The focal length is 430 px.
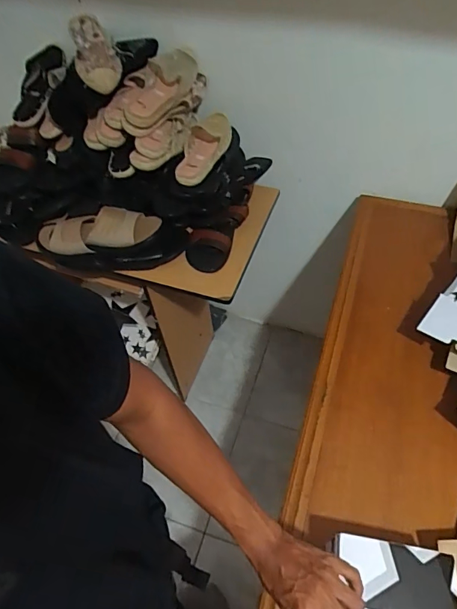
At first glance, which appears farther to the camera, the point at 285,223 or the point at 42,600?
the point at 285,223

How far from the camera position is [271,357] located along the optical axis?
1579 mm

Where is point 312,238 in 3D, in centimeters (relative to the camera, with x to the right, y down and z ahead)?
(25.7, -20.4, 132.9)

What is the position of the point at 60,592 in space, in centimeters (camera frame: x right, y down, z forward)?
(-13.9, 23.8, 35.7)

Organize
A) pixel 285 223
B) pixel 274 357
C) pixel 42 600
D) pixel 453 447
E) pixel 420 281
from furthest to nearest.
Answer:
pixel 274 357 > pixel 285 223 > pixel 420 281 > pixel 453 447 > pixel 42 600

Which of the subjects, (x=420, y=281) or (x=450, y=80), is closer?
(x=450, y=80)

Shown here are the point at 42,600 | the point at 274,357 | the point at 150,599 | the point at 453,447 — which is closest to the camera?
the point at 42,600

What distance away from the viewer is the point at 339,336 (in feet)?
2.825

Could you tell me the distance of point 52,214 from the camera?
103.5 cm

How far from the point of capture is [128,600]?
15.39 inches

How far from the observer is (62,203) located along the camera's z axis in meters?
1.027

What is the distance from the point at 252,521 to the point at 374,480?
0.951 feet

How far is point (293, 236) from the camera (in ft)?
4.396

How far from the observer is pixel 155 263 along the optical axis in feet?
3.249

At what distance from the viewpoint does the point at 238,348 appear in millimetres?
1702

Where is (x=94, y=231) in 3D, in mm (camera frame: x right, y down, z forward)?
(-292, -159, 942)

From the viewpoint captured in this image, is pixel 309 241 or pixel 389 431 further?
pixel 309 241

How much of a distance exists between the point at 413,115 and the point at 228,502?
84.4 centimetres

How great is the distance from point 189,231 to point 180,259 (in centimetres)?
6.7

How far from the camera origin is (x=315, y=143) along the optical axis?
1051 mm

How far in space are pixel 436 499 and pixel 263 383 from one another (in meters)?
0.922

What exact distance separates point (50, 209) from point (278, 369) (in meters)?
0.917

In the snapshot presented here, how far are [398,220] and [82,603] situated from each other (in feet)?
3.220
